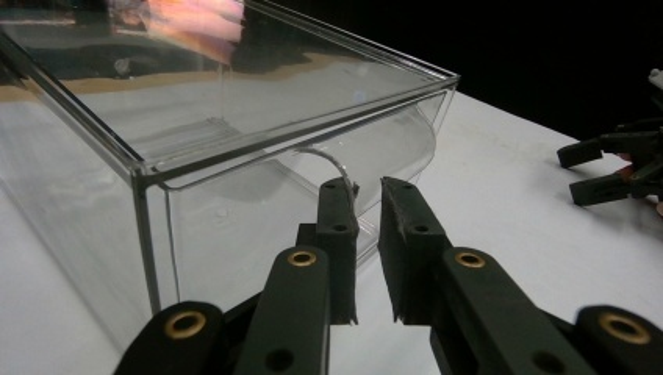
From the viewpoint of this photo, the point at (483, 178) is 0.33 m away.
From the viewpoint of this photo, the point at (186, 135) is 0.28 m away.
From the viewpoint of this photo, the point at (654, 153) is 0.33 m away.
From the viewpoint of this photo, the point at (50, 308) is 0.15 m away.
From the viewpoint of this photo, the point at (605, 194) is 0.31 m away.
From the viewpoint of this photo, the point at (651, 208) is 0.36 m away.
